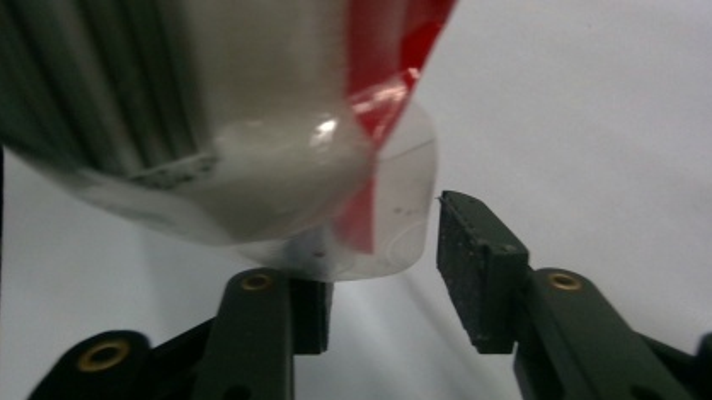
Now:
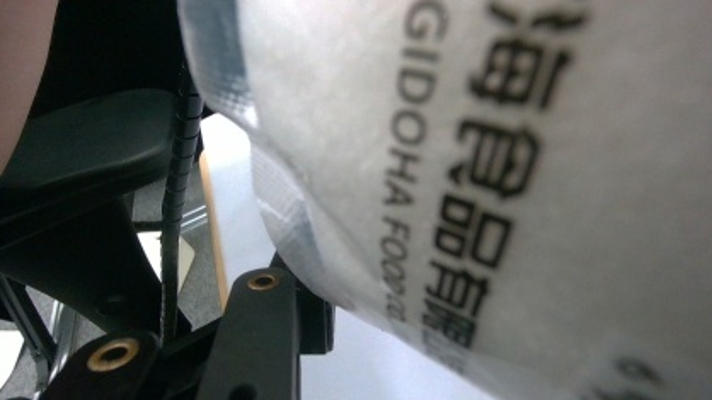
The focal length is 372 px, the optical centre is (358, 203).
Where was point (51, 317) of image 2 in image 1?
out of view
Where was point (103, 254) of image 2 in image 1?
out of view
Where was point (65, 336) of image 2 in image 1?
out of view
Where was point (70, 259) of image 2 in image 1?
out of view
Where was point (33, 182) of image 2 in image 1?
out of view
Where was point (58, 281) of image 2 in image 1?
out of view
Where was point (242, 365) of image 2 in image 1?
on the gripper
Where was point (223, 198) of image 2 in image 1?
[16, 195]
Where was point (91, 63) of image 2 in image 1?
out of view
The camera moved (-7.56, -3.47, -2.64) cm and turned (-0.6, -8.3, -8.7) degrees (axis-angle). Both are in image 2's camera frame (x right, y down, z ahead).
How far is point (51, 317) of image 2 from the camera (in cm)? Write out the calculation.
In image 1: out of view, so can't triangulate
Estimated depth ≈ 132.8 cm
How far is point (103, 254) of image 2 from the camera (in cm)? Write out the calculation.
In image 1: out of view, so can't triangulate
Estimated depth ≈ 27.7 cm
